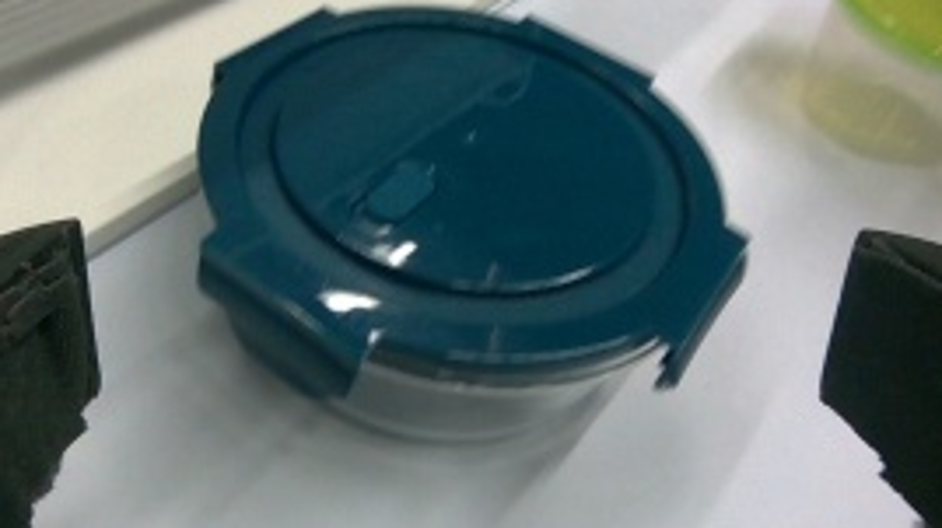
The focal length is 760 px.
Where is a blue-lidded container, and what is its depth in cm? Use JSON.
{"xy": [467, 215], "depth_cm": 19.4}
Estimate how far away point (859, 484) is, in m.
0.23
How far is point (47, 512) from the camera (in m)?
0.20
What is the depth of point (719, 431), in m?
0.24
